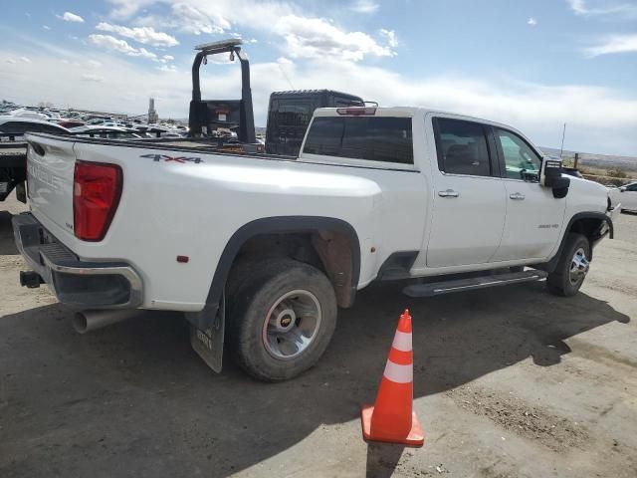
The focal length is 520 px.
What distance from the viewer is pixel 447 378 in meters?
3.83

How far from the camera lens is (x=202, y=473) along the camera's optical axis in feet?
8.40

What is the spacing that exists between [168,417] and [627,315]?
201 inches

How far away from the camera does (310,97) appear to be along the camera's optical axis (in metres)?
11.3

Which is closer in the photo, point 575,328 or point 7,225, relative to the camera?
point 575,328

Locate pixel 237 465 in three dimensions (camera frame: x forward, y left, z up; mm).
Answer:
(2645, 414, -1156)

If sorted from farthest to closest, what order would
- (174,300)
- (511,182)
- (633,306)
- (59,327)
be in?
(633,306), (511,182), (59,327), (174,300)

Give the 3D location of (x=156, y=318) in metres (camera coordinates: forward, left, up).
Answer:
(4.47, 1.40, -0.68)

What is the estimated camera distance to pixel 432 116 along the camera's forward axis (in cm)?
441

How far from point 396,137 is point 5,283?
407 cm

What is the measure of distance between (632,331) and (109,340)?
495 cm

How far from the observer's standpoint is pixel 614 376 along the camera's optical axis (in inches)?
161

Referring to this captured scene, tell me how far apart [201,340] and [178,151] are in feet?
4.13

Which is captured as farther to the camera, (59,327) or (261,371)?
(59,327)

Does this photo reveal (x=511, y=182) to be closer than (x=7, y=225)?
Yes

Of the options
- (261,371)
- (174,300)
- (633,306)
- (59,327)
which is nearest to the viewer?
(174,300)

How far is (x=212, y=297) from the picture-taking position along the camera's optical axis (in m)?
2.99

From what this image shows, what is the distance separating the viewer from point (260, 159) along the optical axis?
10.5 feet

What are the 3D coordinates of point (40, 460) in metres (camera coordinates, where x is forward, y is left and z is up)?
(2.55, 1.37, -1.09)

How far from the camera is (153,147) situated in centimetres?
284

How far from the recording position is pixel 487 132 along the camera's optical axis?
491 cm

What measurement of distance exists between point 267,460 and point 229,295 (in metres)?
1.05

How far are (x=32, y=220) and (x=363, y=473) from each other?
9.12 ft
